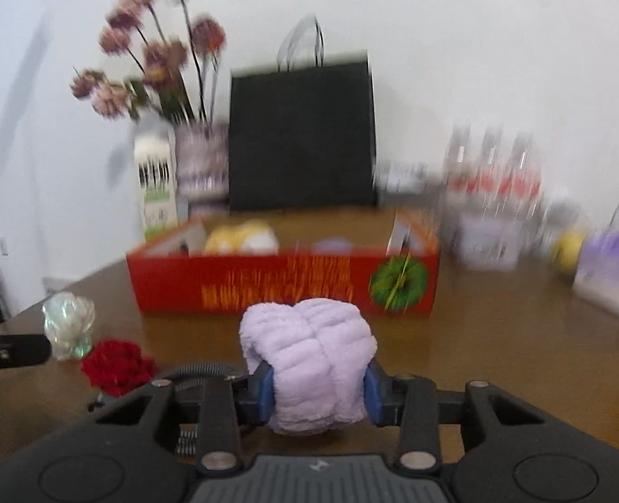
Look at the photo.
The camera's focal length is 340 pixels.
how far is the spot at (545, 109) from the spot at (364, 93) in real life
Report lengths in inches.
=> 14 in
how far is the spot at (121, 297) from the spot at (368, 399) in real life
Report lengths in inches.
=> 16 in
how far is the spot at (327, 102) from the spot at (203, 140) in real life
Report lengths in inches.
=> 9 in
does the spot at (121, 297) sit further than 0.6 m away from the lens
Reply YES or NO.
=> NO
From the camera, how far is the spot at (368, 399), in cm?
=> 11 cm
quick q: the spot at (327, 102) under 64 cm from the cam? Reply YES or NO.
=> YES
